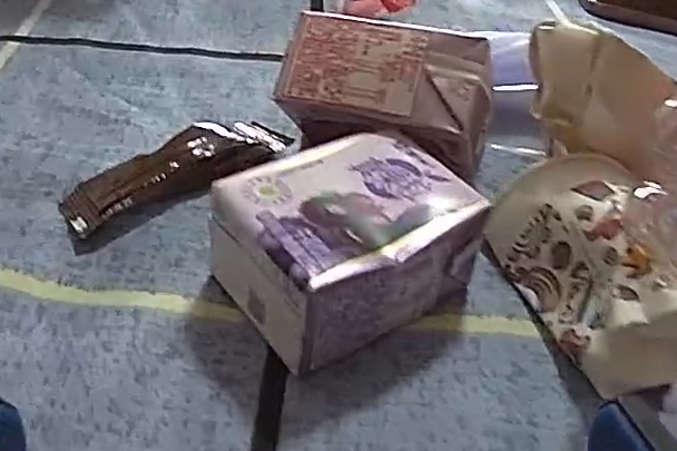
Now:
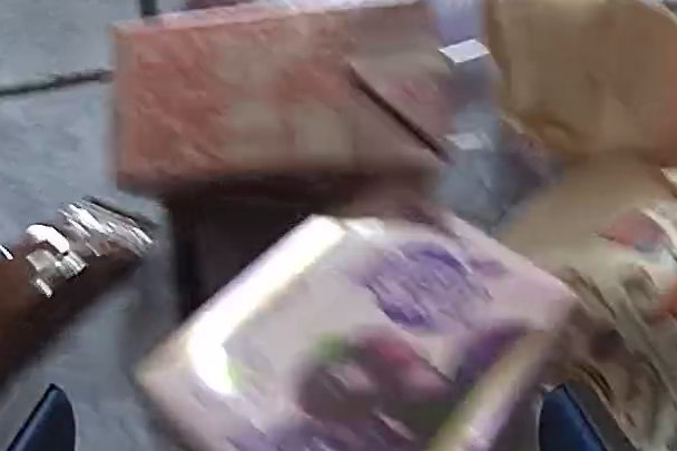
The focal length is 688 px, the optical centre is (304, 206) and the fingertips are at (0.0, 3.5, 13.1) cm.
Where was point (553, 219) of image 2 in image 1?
[546, 180]
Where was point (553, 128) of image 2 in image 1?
[561, 119]
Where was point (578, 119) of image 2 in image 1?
[576, 112]
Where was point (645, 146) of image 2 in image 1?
[622, 147]
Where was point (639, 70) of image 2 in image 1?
[618, 85]
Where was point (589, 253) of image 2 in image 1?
[562, 198]
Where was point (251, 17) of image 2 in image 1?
[379, 22]
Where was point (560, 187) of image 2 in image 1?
[556, 161]
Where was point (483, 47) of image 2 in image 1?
[533, 79]
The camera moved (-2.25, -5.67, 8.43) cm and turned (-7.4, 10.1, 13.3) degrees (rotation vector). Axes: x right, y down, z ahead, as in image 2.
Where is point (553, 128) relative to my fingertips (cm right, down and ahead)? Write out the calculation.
Same point in image 1: (561, 119)
Lens distortion: large, but it has little effect on this depth
Corrected for the turn = (561, 119) rotated by (7.4, -10.1, -13.3) degrees = (400, -9)
Shift in x = 400 - 553 = -153 px
Pixels from centre = 400 - 304 = 96 px
Depth = (focal length * move right - pixels from centre * move ahead) / shift = (688 * (-2.25) - 96 * 8.43) / (-153) = (-1548 - 809.28) / (-153) = -2357.28 / (-153) = 15.4 cm
Right of the camera: about 5.9 cm
Down from the camera: about -1.8 cm
Offset = (right, down, depth) - fingertips = (5.9, -1.8, 15.4) - (0.0, 3.5, 13.1) = (5.9, -5.3, 2.3) cm
Between the fingers? no
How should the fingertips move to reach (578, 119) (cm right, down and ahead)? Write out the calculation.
Same point in image 1: (576, 112)
Lens distortion: large, but it has little effect on this depth
Corrected for the turn = (576, 112) rotated by (7.4, -10.1, -13.3) degrees = (413, -19)
Shift in x = 413 - 578 = -165 px
Pixels from centre = 413 - 304 = 109 px
Depth = (focal length * move right - pixels from centre * move ahead) / shift = (688 * (-2.25) - 109 * 8.43) / (-165) = (-1548 - 918.87) / (-165) = -2466.87 / (-165) = 15.0 cm
Right of the camera: about 6.4 cm
Down from the camera: about -2.0 cm
Offset = (right, down, depth) - fingertips = (6.4, -2.0, 15.0) - (0.0, 3.5, 13.1) = (6.4, -5.5, 1.9) cm
Between the fingers? no
